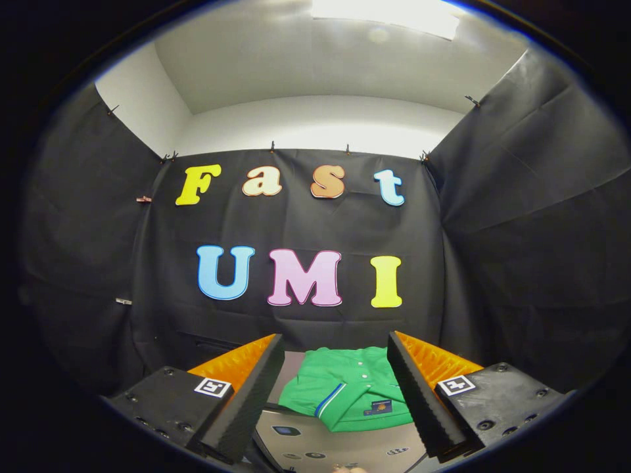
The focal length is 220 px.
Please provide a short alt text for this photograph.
A fisheye view from a gripper shows a garment on a surface before a black curtain decorated with colourful letters.

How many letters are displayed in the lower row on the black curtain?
There are three letters in the lower row.

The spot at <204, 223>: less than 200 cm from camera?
yes

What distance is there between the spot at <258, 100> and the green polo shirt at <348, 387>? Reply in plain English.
The vector from the spot at <258, 100> to the green polo shirt at <348, 387> has a length of 289.1 cm.

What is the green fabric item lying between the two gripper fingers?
A polo shirt

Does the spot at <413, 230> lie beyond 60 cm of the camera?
yes

